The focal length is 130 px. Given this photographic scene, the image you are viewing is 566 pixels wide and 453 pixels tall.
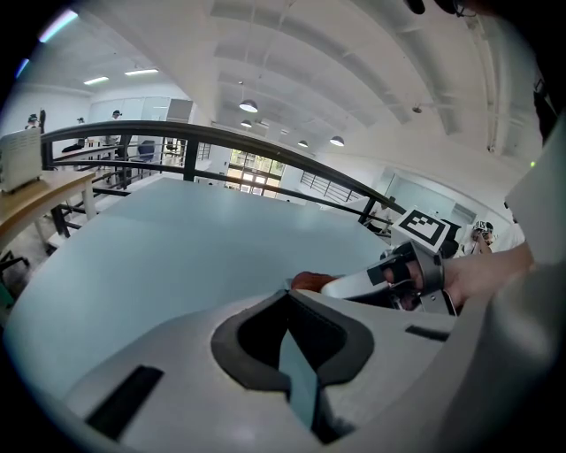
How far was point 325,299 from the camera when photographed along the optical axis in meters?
0.088

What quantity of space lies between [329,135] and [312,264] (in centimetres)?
659.9

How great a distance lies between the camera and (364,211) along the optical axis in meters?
1.119

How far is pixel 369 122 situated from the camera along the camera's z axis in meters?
3.404

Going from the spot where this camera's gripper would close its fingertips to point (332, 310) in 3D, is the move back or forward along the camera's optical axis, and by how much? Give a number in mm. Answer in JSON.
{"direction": "back", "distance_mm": 43}

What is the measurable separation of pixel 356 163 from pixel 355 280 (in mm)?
5469

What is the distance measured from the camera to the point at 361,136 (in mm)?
3962

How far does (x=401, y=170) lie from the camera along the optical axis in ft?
10.050

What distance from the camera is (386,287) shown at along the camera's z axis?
0.361 feet

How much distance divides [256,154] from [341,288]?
0.726m

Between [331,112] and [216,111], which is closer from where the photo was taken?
[331,112]

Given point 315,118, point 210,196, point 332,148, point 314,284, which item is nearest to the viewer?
point 314,284

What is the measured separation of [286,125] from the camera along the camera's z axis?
5099 mm

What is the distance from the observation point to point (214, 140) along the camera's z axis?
1.801ft

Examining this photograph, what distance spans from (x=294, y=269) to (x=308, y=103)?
5435 mm

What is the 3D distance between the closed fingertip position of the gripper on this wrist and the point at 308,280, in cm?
6.1

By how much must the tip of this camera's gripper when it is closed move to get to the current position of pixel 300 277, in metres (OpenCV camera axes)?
(0.013, 0.018, 0.060)

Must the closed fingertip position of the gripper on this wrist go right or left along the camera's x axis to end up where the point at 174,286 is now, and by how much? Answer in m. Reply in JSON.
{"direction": "left", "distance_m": 0.162}

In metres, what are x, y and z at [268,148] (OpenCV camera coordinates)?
(-0.085, -0.400, 0.647)

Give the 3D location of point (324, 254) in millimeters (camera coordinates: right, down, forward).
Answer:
(109, 84, 354)

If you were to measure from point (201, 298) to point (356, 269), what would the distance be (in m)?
0.363

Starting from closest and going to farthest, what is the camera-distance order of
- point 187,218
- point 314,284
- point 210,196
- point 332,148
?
point 314,284 → point 187,218 → point 210,196 → point 332,148

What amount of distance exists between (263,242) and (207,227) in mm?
141

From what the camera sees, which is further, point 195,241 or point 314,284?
point 195,241

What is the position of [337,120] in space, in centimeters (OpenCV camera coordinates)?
(195.5, -382.1, 401.6)

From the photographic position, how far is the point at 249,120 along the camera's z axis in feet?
16.133

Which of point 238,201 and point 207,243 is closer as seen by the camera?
point 207,243
